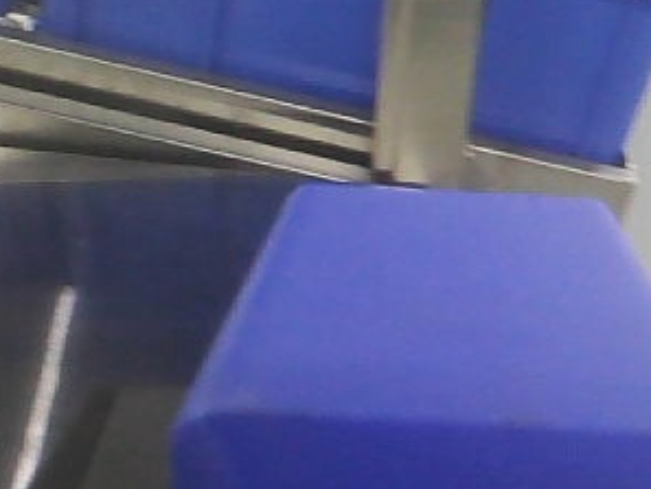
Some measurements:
> How far away from the viewer does the surface at (428, 323) sit (cm)?
8.9 cm
> So how far away from us is the surface at (55, 411) in this picture (cm)?
52.1 cm
> Camera-to-surface at (592, 145) range (cm)?
78.1 cm
> Please tell me the depth of the surface at (595, 42) as seen from the camera. Report lengths in cm.
74.2 cm
> Checking: how far is the surface at (617, 422) from my camera right now (cm)?
7.4 cm
